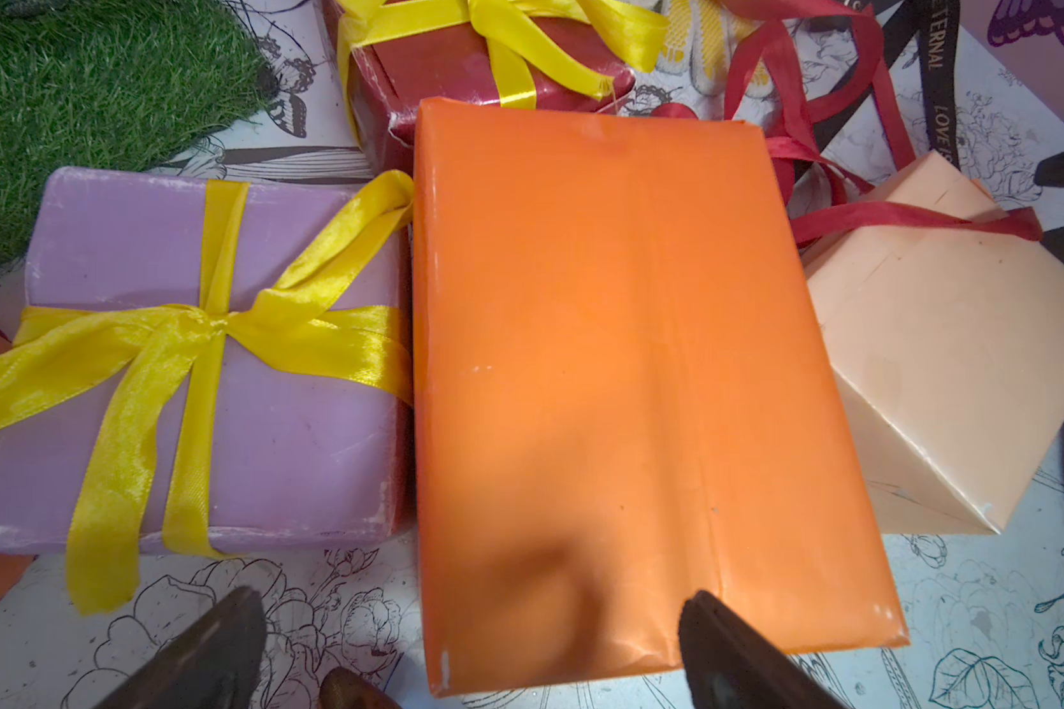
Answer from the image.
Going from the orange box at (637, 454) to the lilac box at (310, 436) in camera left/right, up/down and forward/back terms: 10.4 centimeters to the left, 0.2 centimeters up and 2.1 centimeters forward.
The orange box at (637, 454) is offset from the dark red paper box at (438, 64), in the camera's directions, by 6.5 centimeters to the right, 15.7 centimeters down and 7.5 centimeters back.
